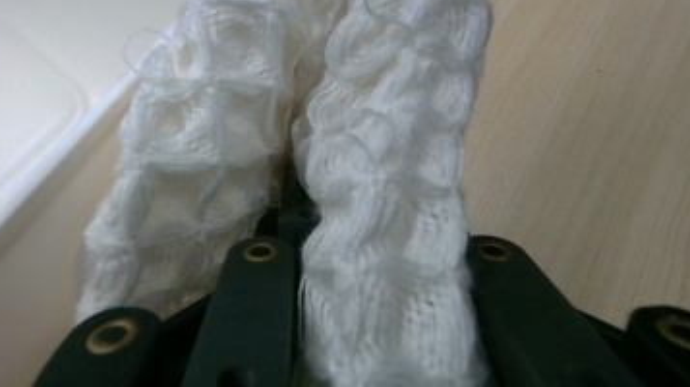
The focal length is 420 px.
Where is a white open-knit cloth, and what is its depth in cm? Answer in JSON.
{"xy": [333, 146], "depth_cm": 7.5}
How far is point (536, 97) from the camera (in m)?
0.22
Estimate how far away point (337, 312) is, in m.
0.06
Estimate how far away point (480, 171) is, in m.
0.20
